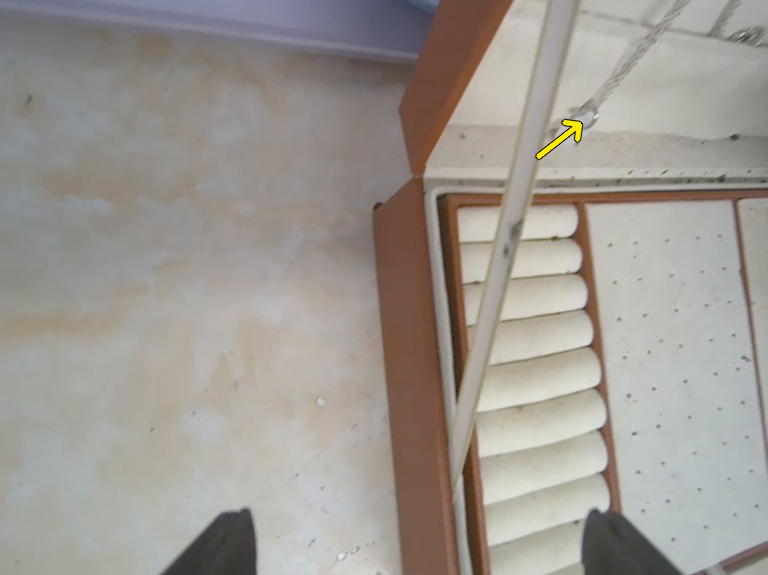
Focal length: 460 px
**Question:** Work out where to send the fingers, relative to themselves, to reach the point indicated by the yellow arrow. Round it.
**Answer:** Right: 0.06 meters; up: 0.05 meters; forward: 0.11 meters

